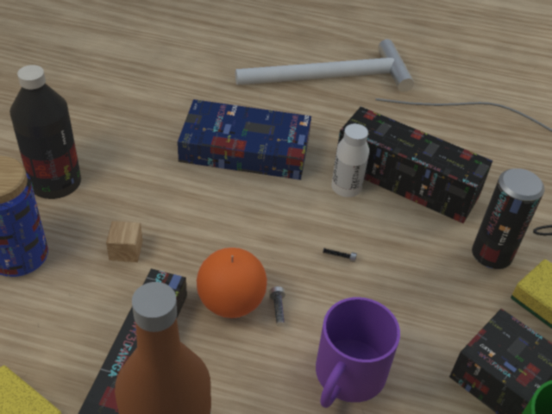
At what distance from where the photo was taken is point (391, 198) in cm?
100.6

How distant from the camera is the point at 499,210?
0.860 m

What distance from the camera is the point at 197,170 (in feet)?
3.357

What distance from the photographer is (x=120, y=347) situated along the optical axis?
777 mm

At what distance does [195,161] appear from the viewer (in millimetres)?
1026

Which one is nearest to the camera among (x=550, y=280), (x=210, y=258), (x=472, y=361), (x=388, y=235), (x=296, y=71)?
(x=472, y=361)

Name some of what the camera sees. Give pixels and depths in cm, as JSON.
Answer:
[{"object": "mug", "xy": [356, 339], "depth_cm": 83.8}, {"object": "bolt", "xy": [278, 297], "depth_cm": 86.2}]

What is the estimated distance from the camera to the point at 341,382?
30.20 inches

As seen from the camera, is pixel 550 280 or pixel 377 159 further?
pixel 377 159

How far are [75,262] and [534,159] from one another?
66.8cm

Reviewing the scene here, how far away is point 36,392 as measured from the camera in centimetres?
74.9

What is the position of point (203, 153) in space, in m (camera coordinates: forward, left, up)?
(1.012, 0.100, 0.074)

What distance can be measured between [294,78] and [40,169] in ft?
1.420

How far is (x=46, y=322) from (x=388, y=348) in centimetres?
38.9

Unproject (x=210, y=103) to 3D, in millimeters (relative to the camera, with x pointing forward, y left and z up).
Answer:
(1064, 95, 151)

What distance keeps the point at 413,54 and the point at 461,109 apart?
15.4 centimetres

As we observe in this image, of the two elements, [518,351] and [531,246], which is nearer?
[518,351]

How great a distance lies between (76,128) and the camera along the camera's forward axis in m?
1.069
